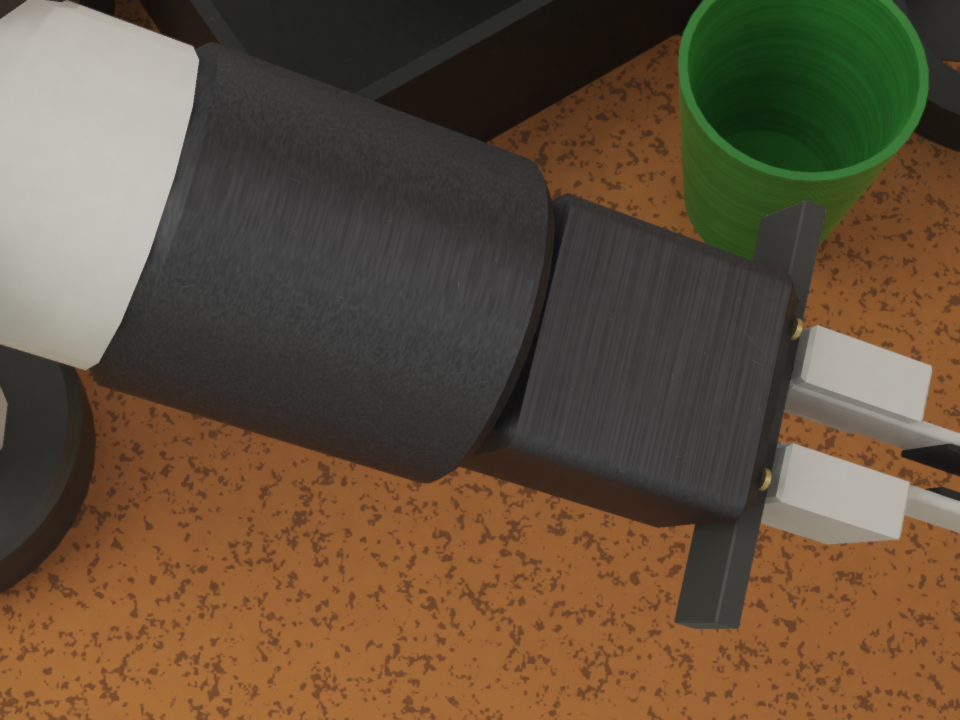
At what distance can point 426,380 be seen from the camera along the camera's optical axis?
367mm

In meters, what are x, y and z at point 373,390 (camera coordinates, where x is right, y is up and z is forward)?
(-0.021, -0.006, 0.367)

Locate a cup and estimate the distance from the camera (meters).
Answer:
[791, 108], 0.700 meters

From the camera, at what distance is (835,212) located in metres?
0.650

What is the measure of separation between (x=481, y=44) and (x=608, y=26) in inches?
2.64

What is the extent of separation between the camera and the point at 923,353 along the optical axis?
685 mm

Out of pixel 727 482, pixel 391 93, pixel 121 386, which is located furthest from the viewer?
pixel 391 93

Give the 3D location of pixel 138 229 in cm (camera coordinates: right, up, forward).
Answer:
(-6.2, 2.4, 34.7)

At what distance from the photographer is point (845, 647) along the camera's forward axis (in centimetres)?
64.3

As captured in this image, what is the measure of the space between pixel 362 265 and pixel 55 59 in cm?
6.7

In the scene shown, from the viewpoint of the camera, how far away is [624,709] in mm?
634

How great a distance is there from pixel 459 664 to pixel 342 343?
0.298 m

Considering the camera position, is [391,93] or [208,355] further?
[391,93]

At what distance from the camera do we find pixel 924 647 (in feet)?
2.111

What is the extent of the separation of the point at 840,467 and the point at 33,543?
1.026 ft

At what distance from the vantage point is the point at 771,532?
2.159 ft

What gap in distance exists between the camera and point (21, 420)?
632 mm
